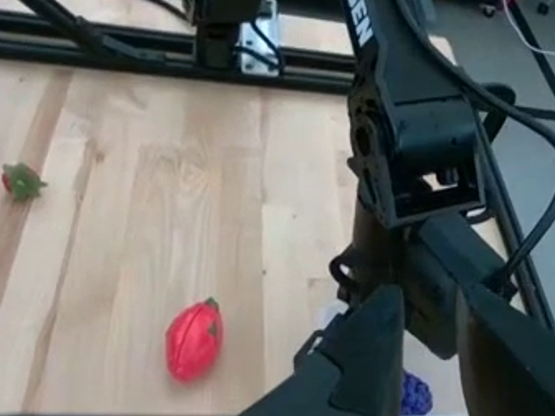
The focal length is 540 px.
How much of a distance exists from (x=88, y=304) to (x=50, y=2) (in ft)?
1.21

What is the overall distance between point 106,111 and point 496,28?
2.56 meters

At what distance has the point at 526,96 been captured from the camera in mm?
2353

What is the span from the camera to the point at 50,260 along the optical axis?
1.847 feet

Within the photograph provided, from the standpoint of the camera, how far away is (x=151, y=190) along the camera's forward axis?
24.82 inches

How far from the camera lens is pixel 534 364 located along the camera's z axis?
0.213 feet

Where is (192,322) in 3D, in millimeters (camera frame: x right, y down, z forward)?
(-72, 101, 490)

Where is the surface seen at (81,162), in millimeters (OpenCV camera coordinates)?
(-213, -50, 644)

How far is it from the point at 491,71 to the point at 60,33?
2.17 m

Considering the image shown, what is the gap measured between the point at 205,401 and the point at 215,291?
0.11 metres

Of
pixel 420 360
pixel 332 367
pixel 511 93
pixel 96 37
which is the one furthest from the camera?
pixel 511 93

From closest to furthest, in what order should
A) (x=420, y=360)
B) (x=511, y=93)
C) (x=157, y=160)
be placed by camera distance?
(x=420, y=360)
(x=157, y=160)
(x=511, y=93)

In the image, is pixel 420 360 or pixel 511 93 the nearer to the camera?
pixel 420 360

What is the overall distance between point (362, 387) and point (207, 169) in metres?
0.61

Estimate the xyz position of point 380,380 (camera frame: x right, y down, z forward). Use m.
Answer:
(0.013, 0.021, 0.065)

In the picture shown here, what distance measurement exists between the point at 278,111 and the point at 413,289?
18.10 inches

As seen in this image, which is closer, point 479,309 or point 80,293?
point 479,309

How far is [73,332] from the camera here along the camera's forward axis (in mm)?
520

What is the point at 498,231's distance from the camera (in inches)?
25.65

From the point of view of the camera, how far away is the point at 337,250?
60.9 centimetres

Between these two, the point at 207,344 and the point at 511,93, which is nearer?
the point at 207,344

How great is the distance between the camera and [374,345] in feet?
0.24

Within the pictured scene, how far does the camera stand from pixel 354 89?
336 millimetres
